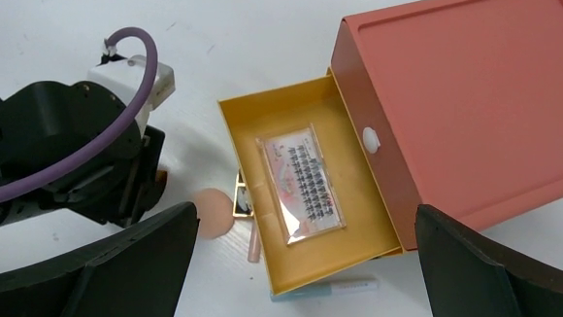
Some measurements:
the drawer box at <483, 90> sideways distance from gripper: 5.2 inches right
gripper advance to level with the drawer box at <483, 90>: 5.9 inches
